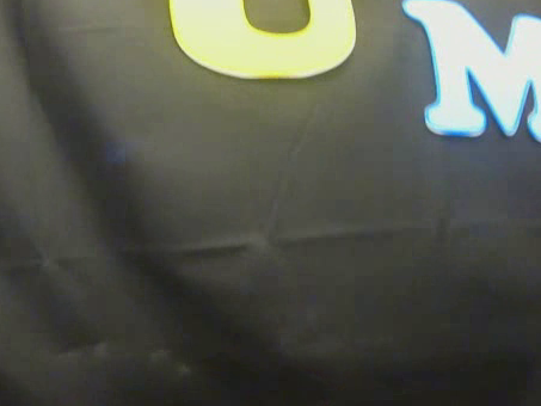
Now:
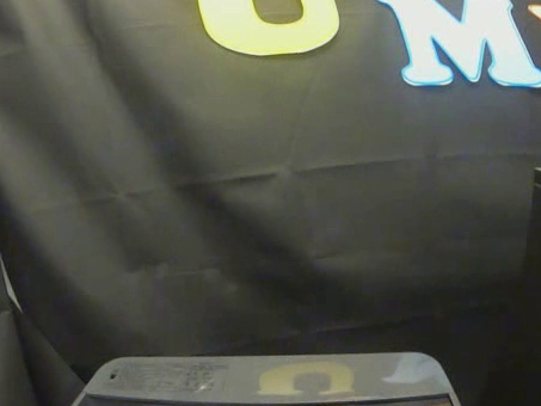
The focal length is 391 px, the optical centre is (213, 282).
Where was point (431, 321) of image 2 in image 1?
[408, 404]
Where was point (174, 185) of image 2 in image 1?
[116, 251]
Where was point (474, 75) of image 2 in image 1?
[511, 126]
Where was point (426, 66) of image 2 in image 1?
[456, 108]
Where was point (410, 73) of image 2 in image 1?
[435, 116]
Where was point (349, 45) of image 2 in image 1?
[363, 72]
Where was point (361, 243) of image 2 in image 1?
[343, 327]
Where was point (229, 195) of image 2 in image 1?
[186, 267]
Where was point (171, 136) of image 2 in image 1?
[114, 186]
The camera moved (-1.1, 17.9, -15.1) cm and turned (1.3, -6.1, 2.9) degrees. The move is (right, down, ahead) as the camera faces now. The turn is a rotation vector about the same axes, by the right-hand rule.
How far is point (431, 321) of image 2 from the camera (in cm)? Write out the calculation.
In image 1: (408, 404)
Lens distortion: too large to triangulate
Depth ~ 78.6 cm
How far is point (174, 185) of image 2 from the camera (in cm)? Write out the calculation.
In image 1: (116, 251)
Lens distortion: too large to triangulate
Depth ~ 72.8 cm
